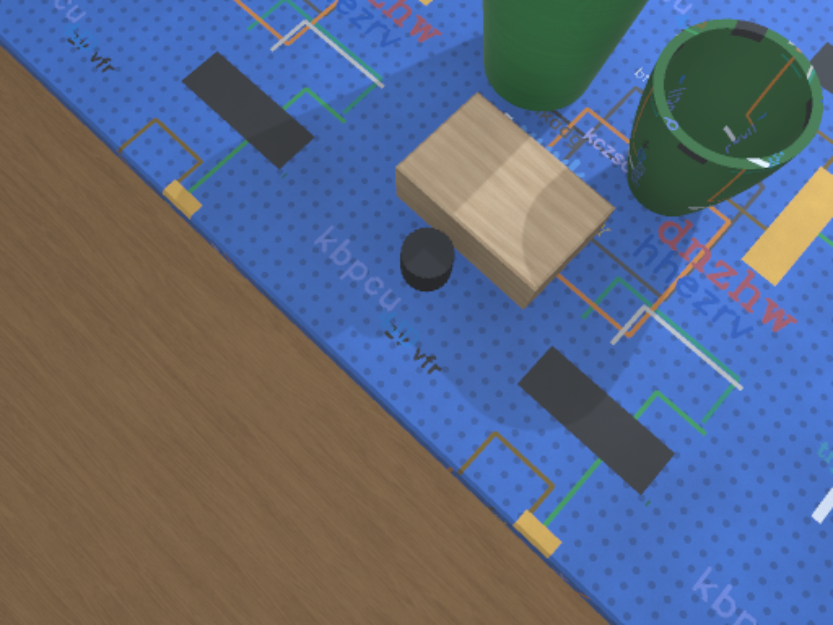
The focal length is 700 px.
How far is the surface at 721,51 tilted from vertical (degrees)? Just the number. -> 4
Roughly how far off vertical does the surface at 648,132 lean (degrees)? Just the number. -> 5
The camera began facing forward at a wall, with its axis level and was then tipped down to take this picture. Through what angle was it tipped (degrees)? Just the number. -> 74
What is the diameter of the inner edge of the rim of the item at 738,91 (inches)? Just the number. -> 2.5
